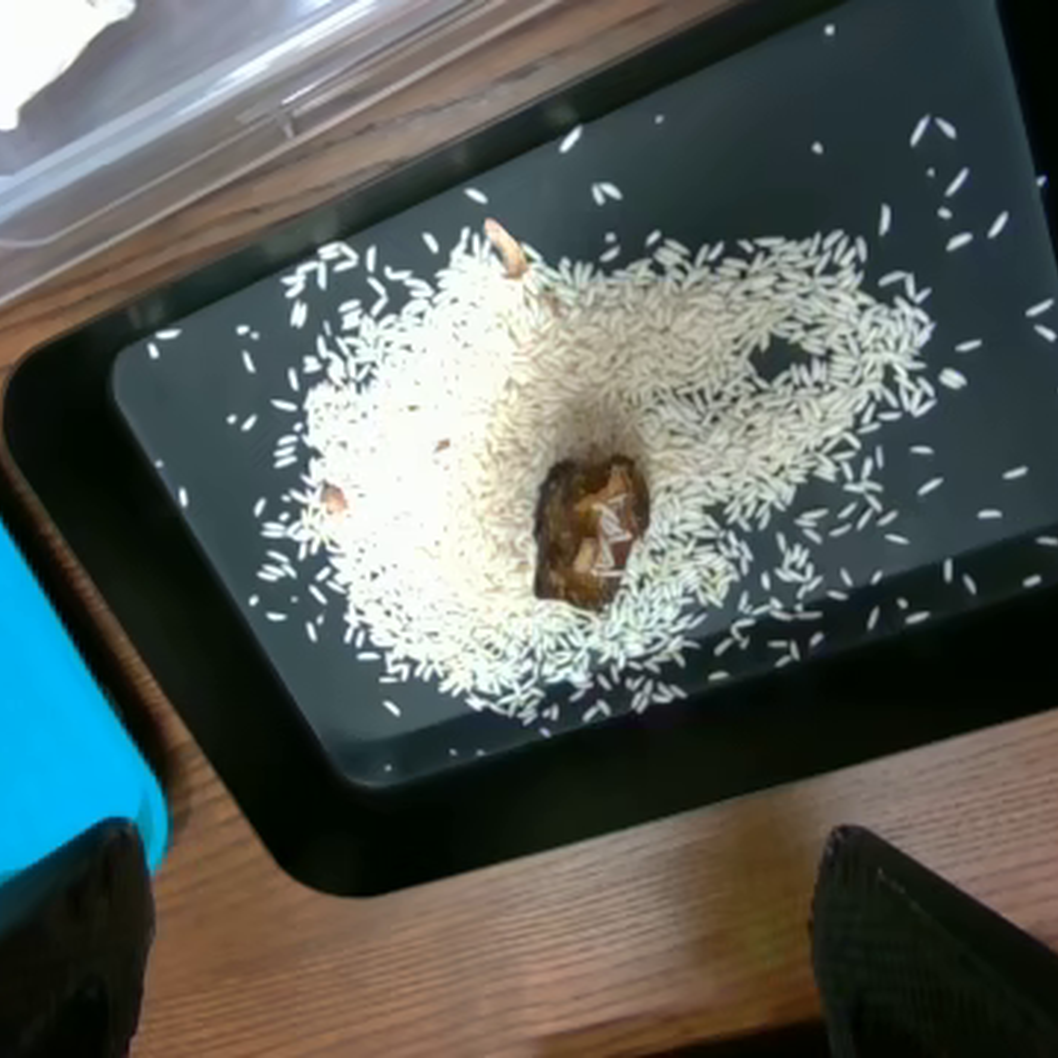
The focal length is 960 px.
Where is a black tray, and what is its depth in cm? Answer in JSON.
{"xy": [398, 803], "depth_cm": 32.2}
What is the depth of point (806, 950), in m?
0.336
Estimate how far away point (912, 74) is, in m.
0.222
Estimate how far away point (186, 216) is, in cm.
25.6
